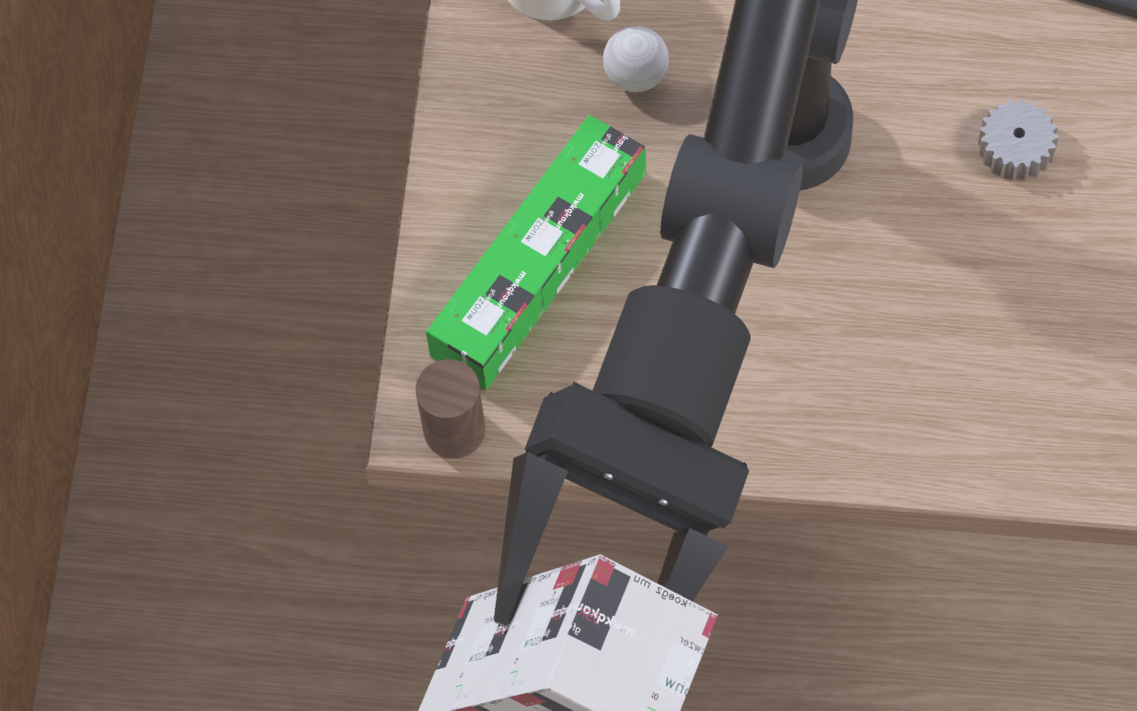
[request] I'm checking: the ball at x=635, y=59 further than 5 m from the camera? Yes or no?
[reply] no
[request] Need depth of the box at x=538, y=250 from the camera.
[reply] 2.14 m
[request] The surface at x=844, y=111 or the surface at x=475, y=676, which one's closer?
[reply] the surface at x=475, y=676
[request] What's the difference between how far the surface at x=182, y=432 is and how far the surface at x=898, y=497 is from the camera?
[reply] 0.84 m
